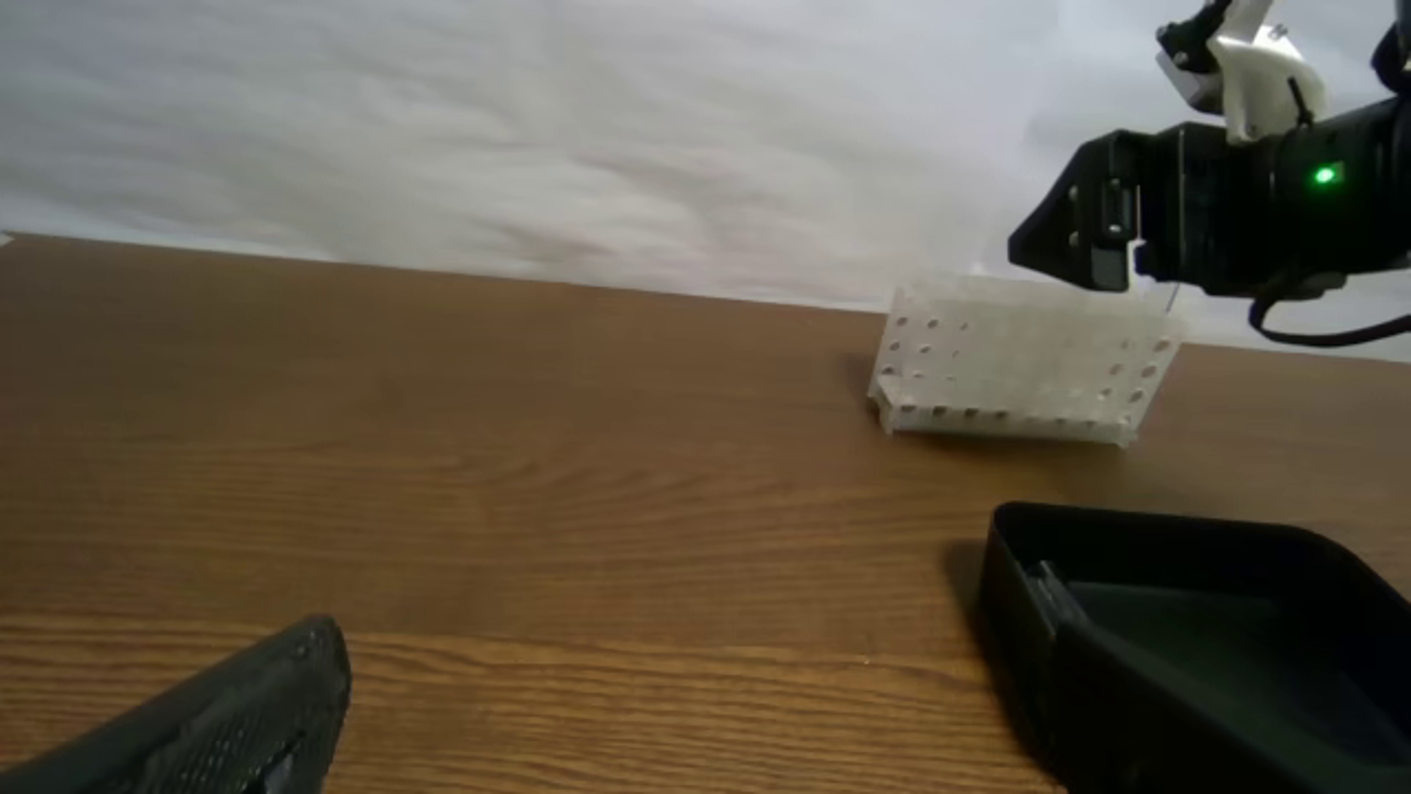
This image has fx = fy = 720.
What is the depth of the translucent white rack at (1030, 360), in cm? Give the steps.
True size ≈ 18.5 cm
Edge pixels: (880, 350), (1166, 367)
Apparent size = √((1166 − 880)² + (367 − 350)²) = 287 px
Distance from the camera = focal length × true size / apparent size = 720 × 18.5 / 287 = 46.4 cm
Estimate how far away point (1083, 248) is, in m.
0.32
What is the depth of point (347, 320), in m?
0.52
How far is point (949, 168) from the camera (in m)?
0.58
